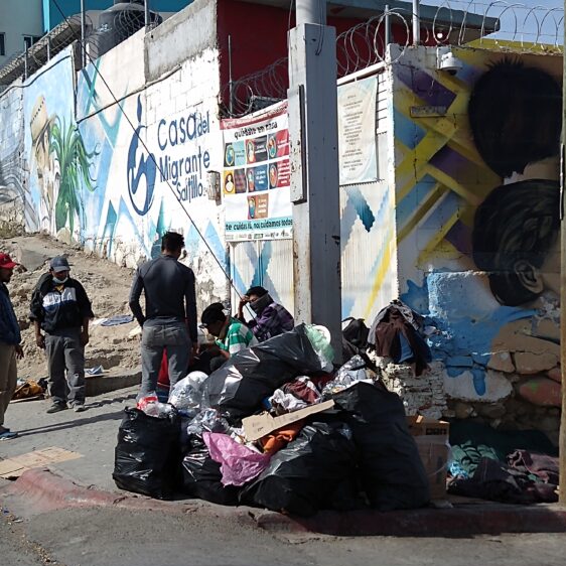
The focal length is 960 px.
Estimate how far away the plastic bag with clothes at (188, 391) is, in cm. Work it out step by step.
Edge pixels: (197, 370), (187, 416)
True size ≈ 36.8 cm
Apparent size = √((197 - 187)² + (416 - 370)²) = 47 px
Depth = focal length × true size / apparent size = 960 × 36.8 / 47 = 751.7 cm
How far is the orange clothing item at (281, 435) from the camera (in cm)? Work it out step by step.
Edge pixels: (259, 445), (303, 422)
True size ≈ 33.6 cm
Apparent size = √((303 - 259)² + (445 - 422)²) = 50 px
Depth = focal length × true size / apparent size = 960 × 33.6 / 50 = 645.1 cm
